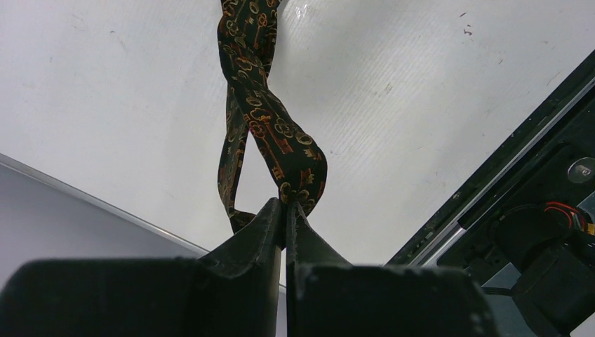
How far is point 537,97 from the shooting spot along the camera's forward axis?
0.970ft

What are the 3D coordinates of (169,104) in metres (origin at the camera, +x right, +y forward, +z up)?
(-0.132, 0.315, 0.071)

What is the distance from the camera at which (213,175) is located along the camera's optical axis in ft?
1.151

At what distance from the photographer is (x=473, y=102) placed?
11.84 inches

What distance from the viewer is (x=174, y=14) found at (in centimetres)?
27.8

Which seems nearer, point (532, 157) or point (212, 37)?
point (212, 37)

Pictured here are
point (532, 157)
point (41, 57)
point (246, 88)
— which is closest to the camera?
point (246, 88)

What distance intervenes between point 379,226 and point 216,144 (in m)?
0.217

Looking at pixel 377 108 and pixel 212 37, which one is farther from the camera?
pixel 377 108

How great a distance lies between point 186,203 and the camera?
369 millimetres

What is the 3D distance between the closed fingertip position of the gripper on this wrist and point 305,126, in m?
0.183

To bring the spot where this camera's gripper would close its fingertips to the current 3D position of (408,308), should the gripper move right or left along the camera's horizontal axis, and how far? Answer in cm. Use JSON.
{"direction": "right", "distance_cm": 1.6}

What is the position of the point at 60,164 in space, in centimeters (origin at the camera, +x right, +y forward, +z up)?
(-27.7, 35.3, 0.9)

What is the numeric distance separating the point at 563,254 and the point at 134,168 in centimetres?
42.4

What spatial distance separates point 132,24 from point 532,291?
1.410 feet

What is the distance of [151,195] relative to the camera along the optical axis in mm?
367

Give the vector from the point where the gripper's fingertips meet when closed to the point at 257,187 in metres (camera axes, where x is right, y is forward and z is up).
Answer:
(-0.039, 0.206, 0.000)

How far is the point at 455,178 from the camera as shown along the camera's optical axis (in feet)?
1.110

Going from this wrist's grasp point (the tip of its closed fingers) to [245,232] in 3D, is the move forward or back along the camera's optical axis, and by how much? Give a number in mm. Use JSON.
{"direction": "back", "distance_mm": 50}

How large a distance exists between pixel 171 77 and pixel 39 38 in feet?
0.426

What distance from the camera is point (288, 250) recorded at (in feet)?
0.285

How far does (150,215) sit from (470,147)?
38.2cm

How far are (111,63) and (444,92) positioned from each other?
0.332 meters

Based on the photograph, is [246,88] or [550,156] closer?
[246,88]

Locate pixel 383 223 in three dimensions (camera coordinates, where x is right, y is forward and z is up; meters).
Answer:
(0.107, 0.369, -0.062)

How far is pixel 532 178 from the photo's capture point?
328mm

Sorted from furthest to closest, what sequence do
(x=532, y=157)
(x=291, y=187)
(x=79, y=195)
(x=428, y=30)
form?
(x=79, y=195), (x=532, y=157), (x=428, y=30), (x=291, y=187)
